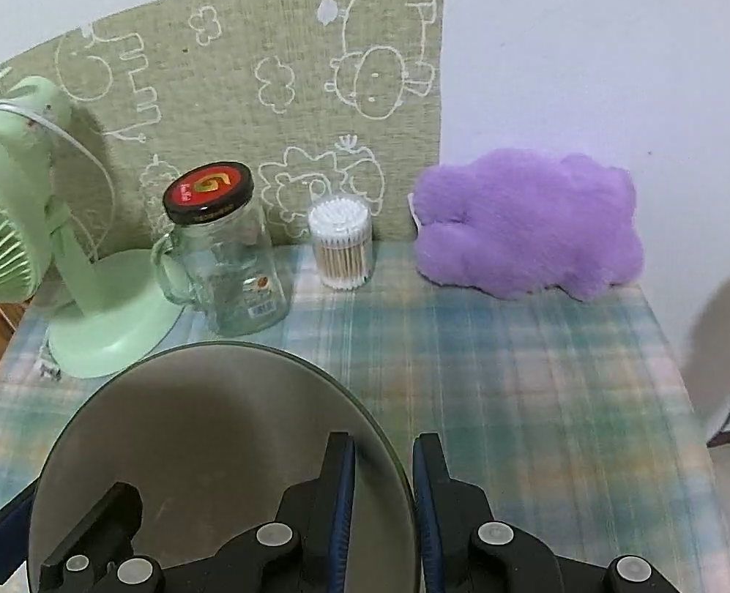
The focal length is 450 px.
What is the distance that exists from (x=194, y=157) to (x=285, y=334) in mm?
204

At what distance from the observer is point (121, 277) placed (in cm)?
43.5

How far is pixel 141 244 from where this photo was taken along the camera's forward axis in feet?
1.61

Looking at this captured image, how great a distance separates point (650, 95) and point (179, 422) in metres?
0.46

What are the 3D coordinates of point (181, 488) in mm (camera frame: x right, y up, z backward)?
(-68, -69, -145)

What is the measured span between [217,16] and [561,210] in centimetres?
33.8

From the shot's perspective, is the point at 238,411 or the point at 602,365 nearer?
the point at 238,411

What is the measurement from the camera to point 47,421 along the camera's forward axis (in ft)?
1.11

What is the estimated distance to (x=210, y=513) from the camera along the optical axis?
0.15 m

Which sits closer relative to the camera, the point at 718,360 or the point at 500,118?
the point at 500,118

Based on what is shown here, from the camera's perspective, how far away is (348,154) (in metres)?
0.42

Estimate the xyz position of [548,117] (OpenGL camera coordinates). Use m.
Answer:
(0.169, 0.171, -0.377)

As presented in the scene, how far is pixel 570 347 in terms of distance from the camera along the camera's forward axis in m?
0.36

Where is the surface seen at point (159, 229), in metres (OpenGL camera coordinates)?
(-0.236, 0.080, -0.480)

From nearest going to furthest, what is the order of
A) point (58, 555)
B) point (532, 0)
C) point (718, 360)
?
1. point (58, 555)
2. point (532, 0)
3. point (718, 360)

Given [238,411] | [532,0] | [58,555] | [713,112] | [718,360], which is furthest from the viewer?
[718,360]

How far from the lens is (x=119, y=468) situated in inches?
5.26

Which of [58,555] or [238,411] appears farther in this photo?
[238,411]

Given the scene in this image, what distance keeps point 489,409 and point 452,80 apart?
0.28 meters

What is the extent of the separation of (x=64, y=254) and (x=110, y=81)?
170 millimetres

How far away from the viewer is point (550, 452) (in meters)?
0.30

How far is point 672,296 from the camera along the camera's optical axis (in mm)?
532

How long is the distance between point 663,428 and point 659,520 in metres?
0.08
